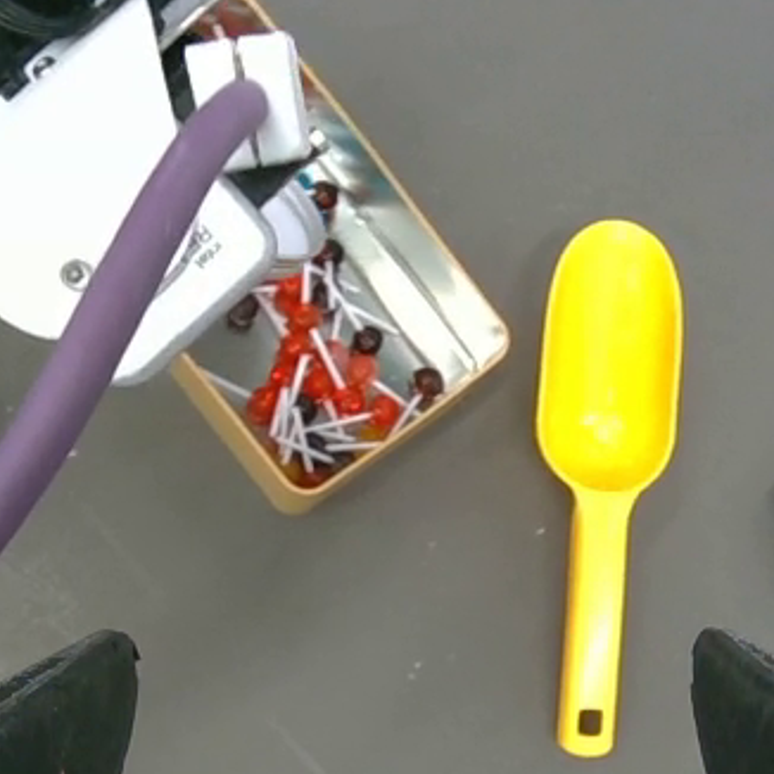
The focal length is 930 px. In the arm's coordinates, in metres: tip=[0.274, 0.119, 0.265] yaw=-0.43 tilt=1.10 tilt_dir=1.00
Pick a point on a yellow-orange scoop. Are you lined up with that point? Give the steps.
Yellow-orange scoop: at (608, 390)
Where the gripper would land if lowered straight down: (254, 696)
Gap right in the picture ≈ 0.139 m
Gap up in the picture ≈ 0.131 m
Picture right, in the arm's axes = (cos(yaw), sin(yaw)) = (cos(-0.43), sin(-0.43)) = (0.909, -0.417)
Picture up, in the arm's axes = (-sin(yaw), cos(yaw)) = (0.417, 0.909)
Move = gap right × picture right + gap up × picture up = 0.139 × (0.909, -0.417) + 0.131 × (0.417, 0.909) = (0.181, 0.061) m
Target = tip + move = (0.274, 0.119) + (0.181, 0.061) = (0.455, 0.180) m
Length of the move = √(0.181² + 0.061²) = 0.191 m
Lined up (within 0.02 m)? 0.191 ≥ 0.02, so no
